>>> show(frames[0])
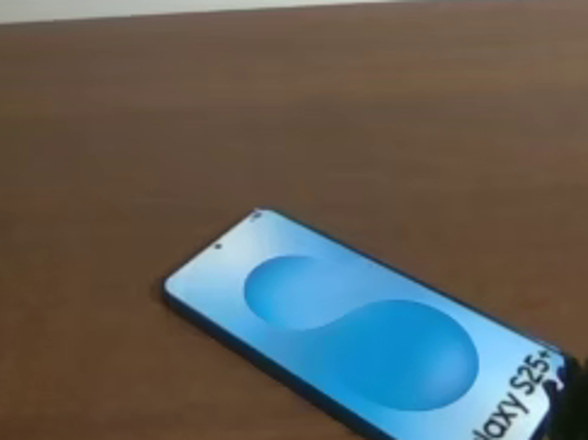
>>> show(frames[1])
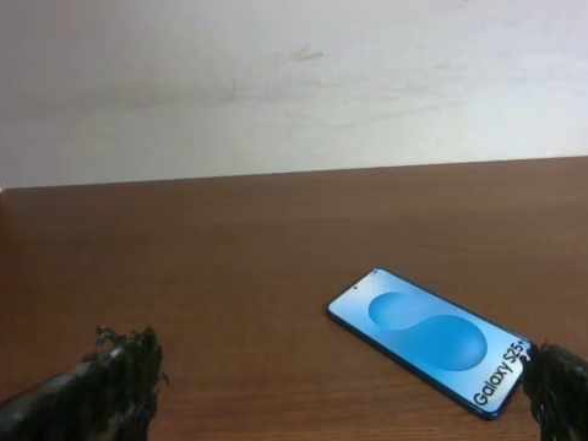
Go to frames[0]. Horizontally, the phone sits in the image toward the right.
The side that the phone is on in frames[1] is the right.
